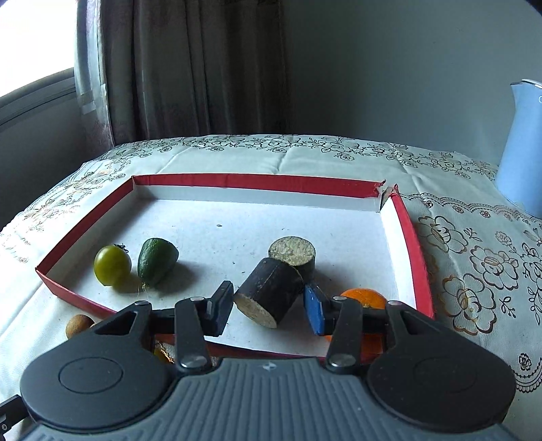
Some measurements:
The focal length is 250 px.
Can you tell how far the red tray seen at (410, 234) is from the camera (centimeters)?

18.4 centimeters

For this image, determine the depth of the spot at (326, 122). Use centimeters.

107.3 centimeters

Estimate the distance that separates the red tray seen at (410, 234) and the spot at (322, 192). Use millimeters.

107 millimeters

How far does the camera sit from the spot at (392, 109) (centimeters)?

86.6 centimeters

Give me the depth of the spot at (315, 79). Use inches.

39.2 inches

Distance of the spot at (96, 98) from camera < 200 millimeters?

no

